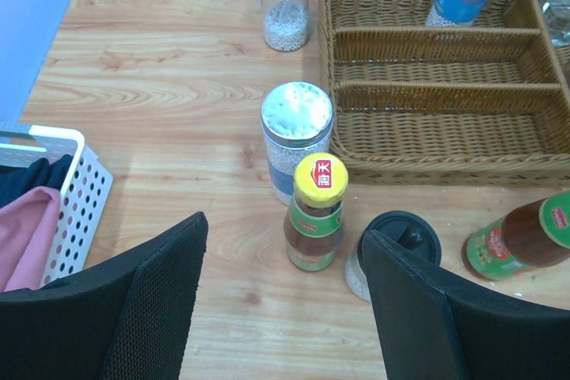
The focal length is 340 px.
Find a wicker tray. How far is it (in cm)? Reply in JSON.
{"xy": [458, 115], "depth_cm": 43.0}
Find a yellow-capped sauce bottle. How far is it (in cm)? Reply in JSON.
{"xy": [313, 218], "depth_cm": 22.5}
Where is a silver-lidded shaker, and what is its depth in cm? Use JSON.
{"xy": [298, 110], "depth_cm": 27.0}
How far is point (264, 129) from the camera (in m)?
0.275
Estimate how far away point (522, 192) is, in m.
0.395
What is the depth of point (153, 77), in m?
0.482
